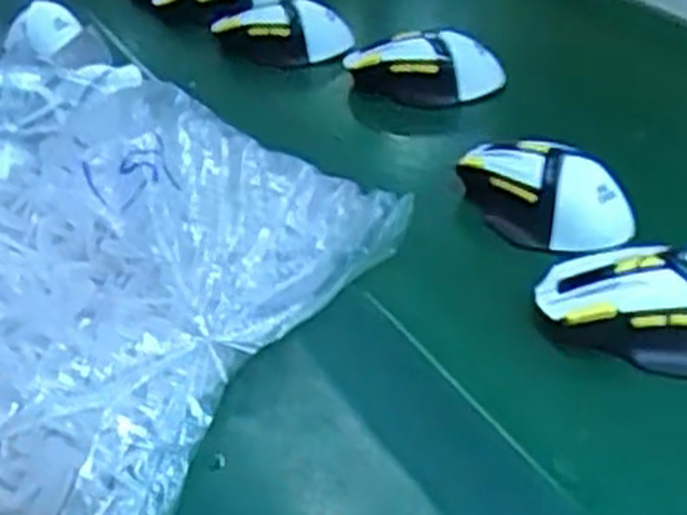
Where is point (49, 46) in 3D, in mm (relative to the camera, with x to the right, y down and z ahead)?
(-270, -194, 884)

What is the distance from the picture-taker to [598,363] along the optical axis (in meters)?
0.507

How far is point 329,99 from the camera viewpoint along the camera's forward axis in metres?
0.808

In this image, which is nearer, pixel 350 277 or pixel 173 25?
pixel 350 277

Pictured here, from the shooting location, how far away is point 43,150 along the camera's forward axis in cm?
67.5

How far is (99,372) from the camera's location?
48.6 cm

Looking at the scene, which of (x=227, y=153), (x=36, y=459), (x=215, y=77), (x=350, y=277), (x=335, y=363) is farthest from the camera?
(x=215, y=77)

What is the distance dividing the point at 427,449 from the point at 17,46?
63.7 cm

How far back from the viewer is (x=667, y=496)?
443 mm

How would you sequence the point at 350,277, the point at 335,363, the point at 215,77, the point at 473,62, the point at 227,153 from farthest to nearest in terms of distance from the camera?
the point at 215,77, the point at 473,62, the point at 227,153, the point at 350,277, the point at 335,363

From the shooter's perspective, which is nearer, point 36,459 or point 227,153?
point 36,459

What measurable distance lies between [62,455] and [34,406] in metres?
0.030

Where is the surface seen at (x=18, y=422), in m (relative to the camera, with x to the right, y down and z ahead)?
(-0.158, 0.080, 0.469)

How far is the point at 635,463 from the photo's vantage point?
1.499ft

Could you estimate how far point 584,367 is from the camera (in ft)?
1.666

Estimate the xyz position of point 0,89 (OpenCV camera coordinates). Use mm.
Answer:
(-256, -126, 718)

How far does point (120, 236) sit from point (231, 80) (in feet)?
1.149

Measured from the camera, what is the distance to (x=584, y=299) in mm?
513

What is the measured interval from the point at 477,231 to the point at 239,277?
6.84 inches

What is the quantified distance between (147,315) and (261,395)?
0.254 ft

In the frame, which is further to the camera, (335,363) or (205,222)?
(205,222)

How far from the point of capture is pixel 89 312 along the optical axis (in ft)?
1.757

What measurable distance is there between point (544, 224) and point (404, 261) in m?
0.088
